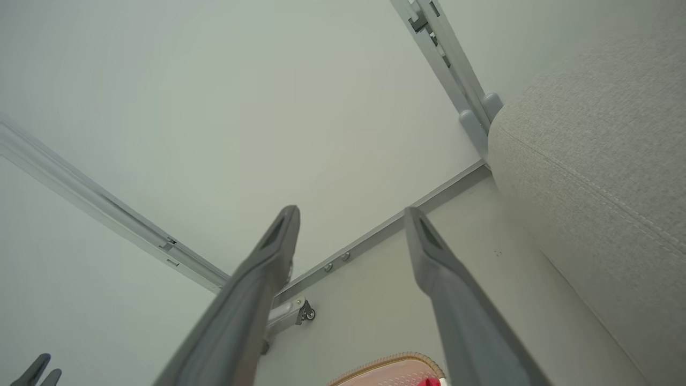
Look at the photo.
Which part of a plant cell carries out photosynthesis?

The chloroplast

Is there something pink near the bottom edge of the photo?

Yes, there is.

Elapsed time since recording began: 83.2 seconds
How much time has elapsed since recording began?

83.2 seconds

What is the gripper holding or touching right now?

The gripper isn't holding anything; its fingers are open.

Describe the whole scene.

Two open grey gripper fingers point into a room with white panels joined by grey metal-looking frames. A large rounded object covered in light grey fabric fills the right side. At the bottom there is part of a pink item with a tan edge and something red on it, and a wheeled foot stands near the panels.

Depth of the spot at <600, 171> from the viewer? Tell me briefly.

About 22.7 cm from the camera.

